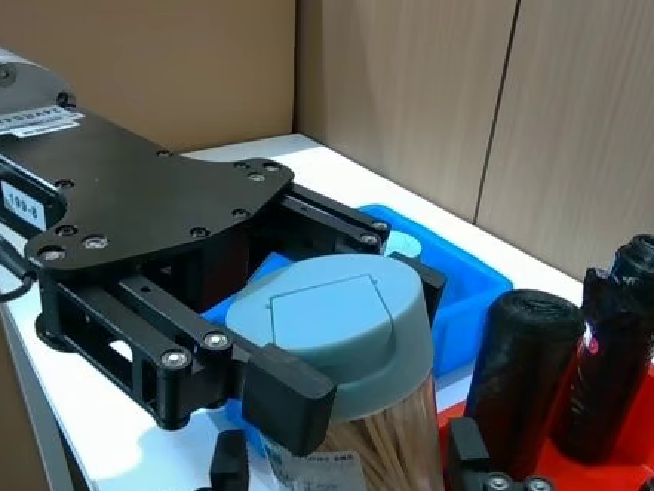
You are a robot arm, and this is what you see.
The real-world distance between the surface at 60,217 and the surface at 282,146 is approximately 0.756 meters.
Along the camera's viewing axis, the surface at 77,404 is 0.415 meters out.
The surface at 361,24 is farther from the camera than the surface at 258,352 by 0.656 meters.
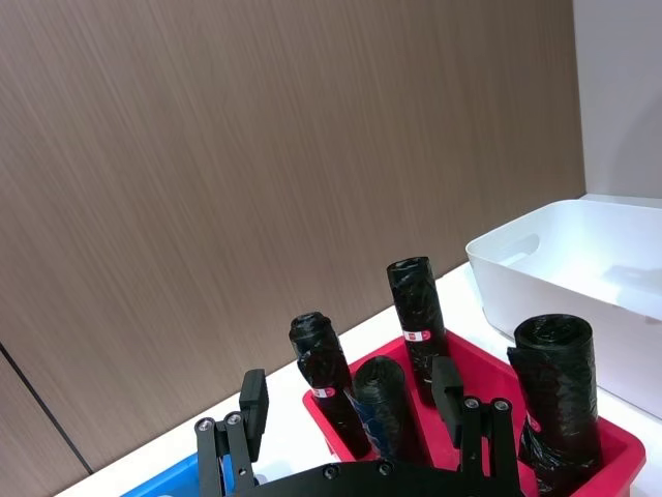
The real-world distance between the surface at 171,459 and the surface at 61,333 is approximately 0.197 meters.
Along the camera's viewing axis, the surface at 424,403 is 0.438 meters out.
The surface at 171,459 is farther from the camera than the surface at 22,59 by 0.082 meters.
